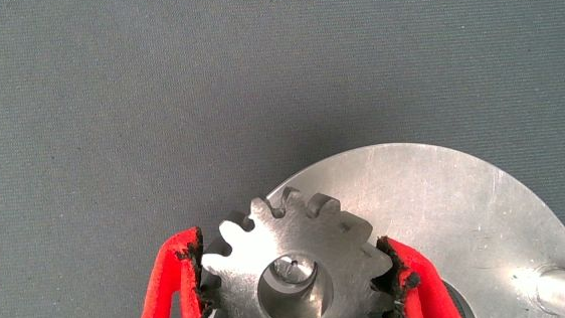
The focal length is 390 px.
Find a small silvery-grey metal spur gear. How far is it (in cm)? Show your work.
Location: (298, 297)
Edges: (218, 287), (371, 287)
Apparent size = 371 - 218 = 153 px
Physical size ≈ 3.1 cm
Distance = focal length × physical size / apparent size = 390 × 3.1 / 153 = 7.9 cm
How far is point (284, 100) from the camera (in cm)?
13.9
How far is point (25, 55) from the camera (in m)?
0.137
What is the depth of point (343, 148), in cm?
13.8
